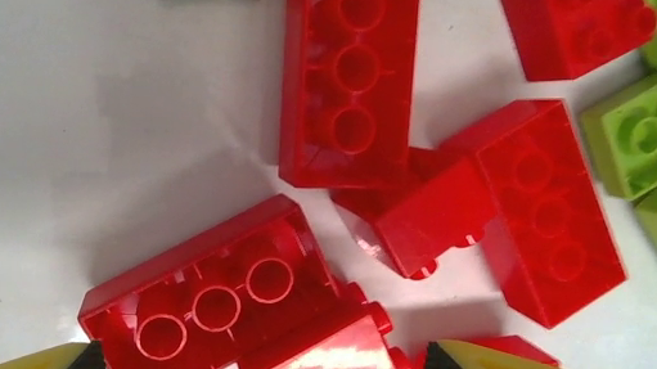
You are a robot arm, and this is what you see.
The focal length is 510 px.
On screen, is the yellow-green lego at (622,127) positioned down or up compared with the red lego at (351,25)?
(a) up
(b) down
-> (b) down
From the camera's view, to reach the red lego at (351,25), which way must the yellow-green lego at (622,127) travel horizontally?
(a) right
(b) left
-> (b) left
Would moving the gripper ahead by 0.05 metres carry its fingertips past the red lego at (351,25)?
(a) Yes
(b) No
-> (b) No
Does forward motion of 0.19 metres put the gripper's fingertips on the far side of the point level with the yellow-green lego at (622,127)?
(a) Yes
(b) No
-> (a) Yes
